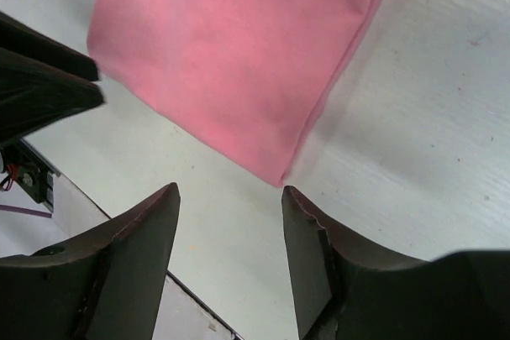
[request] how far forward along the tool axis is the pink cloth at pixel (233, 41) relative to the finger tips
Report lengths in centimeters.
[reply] 10.5
